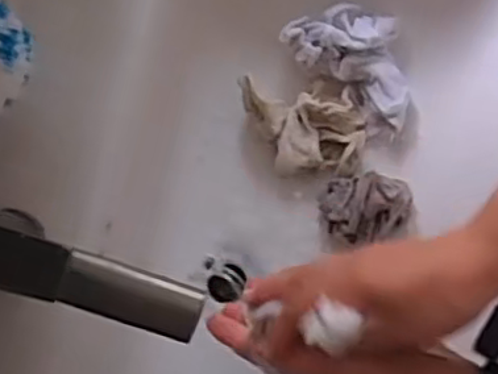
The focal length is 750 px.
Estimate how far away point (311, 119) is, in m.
0.63
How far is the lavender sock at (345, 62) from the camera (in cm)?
65.4
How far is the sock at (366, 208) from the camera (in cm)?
61.9
